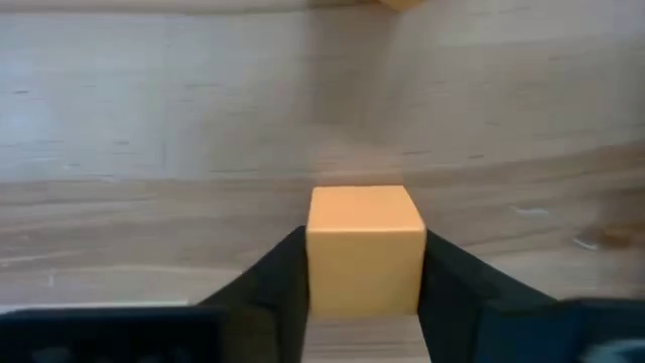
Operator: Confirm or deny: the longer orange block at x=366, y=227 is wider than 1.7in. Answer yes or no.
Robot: no
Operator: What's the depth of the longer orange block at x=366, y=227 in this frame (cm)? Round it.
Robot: 8cm
